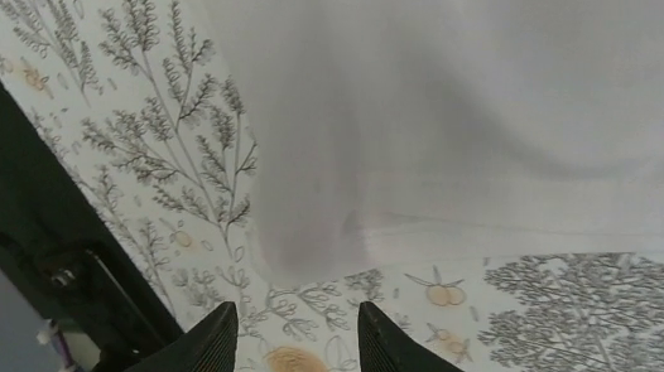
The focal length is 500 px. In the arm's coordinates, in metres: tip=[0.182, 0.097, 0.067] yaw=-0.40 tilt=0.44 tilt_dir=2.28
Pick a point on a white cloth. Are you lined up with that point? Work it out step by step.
White cloth: pixel (458, 97)
Spot straight below the gripper: (358, 209)
Gap right in the picture ≈ 0.029 m
Gap up in the picture ≈ 0.049 m
Picture right, in the arm's axes = (cos(yaw), sin(yaw)) = (cos(-0.40), sin(-0.40)) = (0.921, -0.389)
Picture up, in the arm's axes = (-sin(yaw), cos(yaw)) = (0.389, 0.921)
Move = gap right × picture right + gap up × picture up = 0.029 × (0.921, -0.389) + 0.049 × (0.389, 0.921) = (0.046, 0.034) m
Target = tip + move = (0.182, 0.097) + (0.046, 0.034) = (0.228, 0.131) m
Distance to move = √(0.046² + 0.034²) = 0.057 m
Lined up (within 0.02 m)? 0.057 ≥ 0.02, so no
